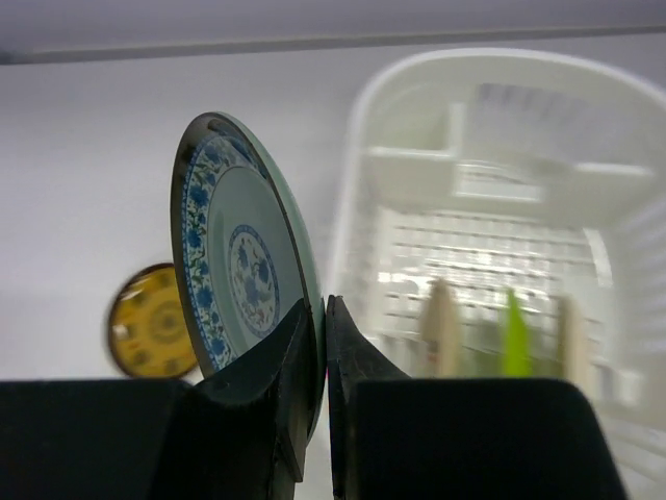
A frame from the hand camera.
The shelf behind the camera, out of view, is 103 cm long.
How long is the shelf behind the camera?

The shelf behind the camera is 103 cm long.

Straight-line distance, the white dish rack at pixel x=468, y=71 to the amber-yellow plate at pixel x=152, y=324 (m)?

0.459 m

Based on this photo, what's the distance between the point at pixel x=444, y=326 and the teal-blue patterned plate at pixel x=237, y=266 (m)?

0.203 m

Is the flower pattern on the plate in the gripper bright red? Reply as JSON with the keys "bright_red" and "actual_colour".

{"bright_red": false, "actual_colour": "blue"}

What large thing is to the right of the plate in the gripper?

A white dish rack

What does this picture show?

A dark gripper holds a pale plate with a blue floral pattern above a light surface, near a round yellow item and a white rack.

